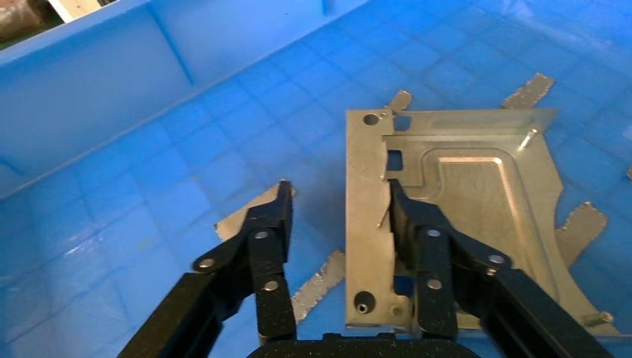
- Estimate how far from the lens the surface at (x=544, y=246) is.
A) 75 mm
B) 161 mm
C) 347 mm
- B
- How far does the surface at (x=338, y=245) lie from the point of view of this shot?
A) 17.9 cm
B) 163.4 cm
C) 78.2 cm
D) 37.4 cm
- A
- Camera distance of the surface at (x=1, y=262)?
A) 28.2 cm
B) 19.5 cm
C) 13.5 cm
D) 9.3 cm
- B
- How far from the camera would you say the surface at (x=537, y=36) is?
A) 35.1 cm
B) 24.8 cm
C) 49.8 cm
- B
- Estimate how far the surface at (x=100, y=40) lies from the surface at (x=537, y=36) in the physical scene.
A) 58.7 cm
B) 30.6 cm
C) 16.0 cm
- B
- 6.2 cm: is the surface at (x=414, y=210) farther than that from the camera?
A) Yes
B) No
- A
